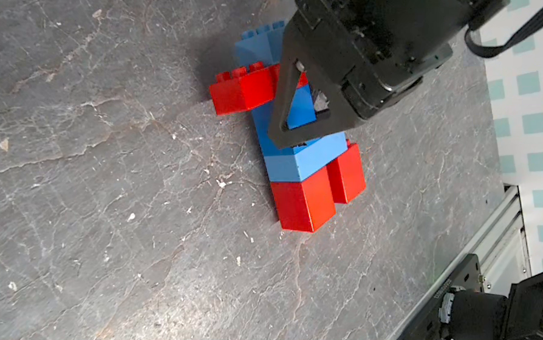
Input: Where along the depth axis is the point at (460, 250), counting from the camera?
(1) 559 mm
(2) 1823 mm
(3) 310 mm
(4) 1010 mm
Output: 1
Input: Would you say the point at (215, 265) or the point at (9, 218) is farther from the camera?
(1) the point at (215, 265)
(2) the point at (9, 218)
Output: 1
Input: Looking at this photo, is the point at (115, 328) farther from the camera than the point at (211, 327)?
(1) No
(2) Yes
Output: 1
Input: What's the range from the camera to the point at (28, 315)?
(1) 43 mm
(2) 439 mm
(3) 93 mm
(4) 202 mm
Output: 4
